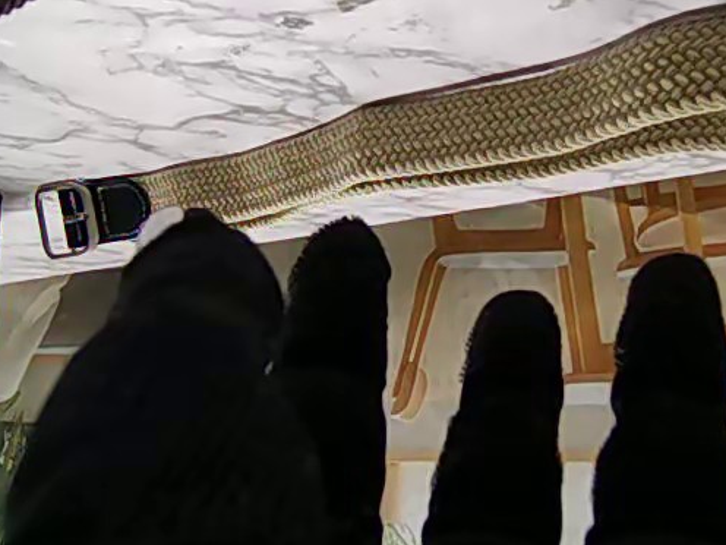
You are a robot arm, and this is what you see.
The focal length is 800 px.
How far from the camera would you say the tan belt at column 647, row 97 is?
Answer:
Close to 0.246 m.
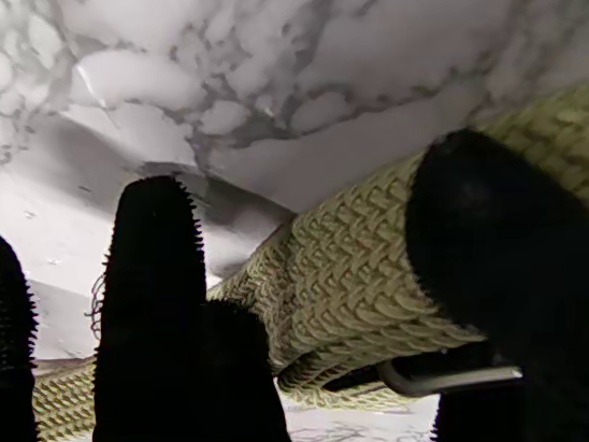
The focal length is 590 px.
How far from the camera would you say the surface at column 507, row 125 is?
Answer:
Close to 0.100 m.
